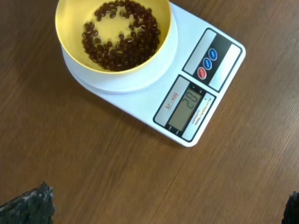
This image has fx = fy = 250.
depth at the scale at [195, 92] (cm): 31.2
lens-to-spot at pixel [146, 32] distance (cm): 30.2
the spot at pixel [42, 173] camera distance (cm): 33.1
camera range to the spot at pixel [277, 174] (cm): 30.7
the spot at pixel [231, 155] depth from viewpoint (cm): 31.5
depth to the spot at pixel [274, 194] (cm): 30.3
